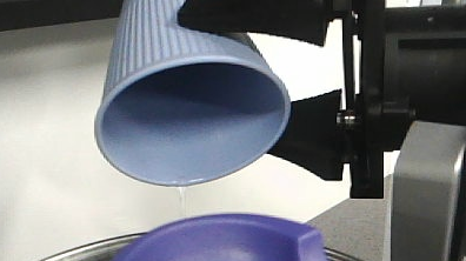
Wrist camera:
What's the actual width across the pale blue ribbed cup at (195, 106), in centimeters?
Approximately 8 centimeters.
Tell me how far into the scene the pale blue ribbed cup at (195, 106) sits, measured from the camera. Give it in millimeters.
Approximately 311 millimeters.
